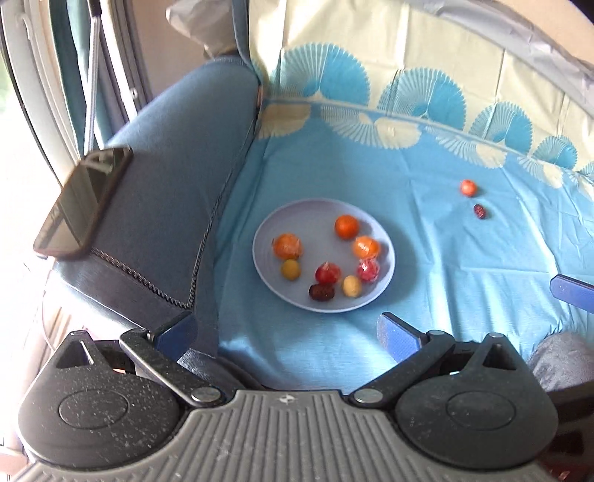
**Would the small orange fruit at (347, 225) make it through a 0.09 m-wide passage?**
yep

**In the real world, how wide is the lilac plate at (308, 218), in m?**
Probably around 0.195 m.

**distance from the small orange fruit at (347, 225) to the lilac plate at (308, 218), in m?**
~0.063 m

